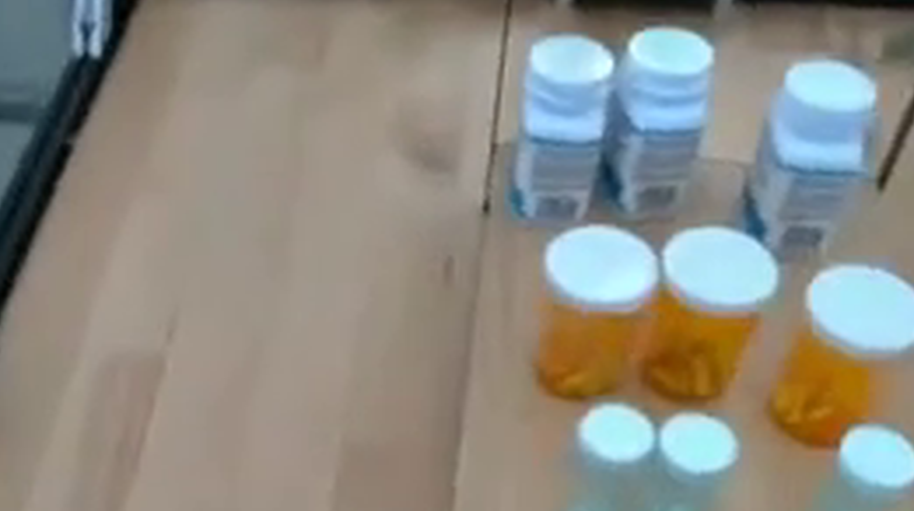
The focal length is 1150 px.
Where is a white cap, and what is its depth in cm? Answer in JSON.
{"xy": [863, 306], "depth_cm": 43.6}
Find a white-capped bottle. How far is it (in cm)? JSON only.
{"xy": [810, 183], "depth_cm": 51.9}
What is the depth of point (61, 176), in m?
0.682
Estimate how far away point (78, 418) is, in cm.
55.5
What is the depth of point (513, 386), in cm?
50.0
